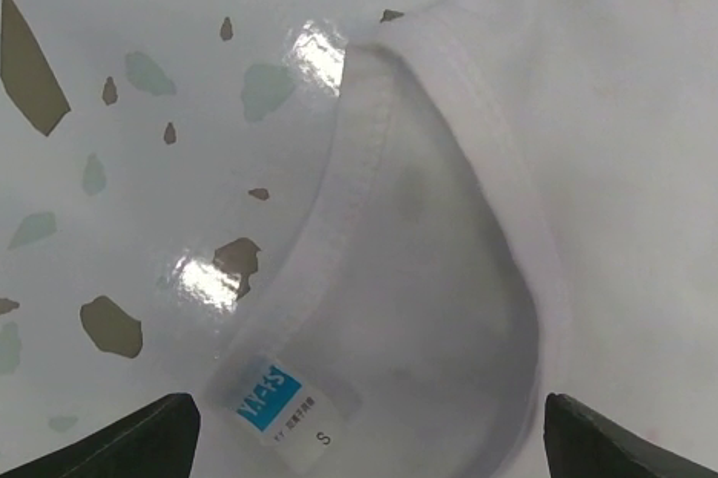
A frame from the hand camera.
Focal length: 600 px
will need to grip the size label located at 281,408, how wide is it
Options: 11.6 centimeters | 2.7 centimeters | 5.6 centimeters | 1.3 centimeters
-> 2.7 centimeters
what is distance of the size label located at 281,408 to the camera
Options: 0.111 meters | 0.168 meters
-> 0.168 meters
